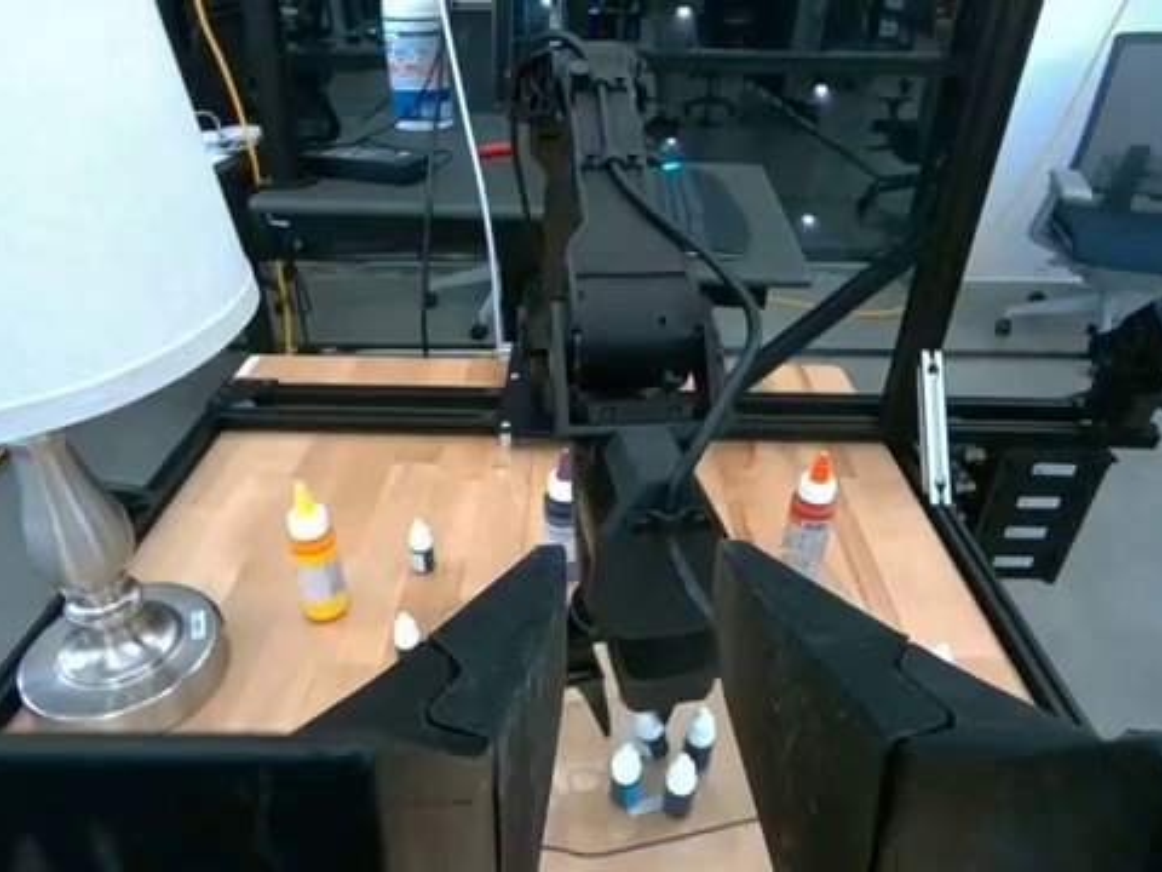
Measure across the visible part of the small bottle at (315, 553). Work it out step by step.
Actual size ≈ 11.2 cm
Edges: (300, 482), (329, 619)
Apparent size = √((329 - 300)² + (619 - 482)²) = 140 px
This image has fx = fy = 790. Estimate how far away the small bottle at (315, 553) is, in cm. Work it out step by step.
Distance = focal length × actual size / apparent size = 790 × 11.2 / 140 = 63.2 cm
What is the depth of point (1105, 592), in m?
2.07
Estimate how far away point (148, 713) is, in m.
0.51
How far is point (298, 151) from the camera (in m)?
1.15
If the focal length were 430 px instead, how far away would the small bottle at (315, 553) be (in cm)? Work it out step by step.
Distance = focal length × actual size / apparent size = 430 × 11.2 / 140 = 34.4 cm
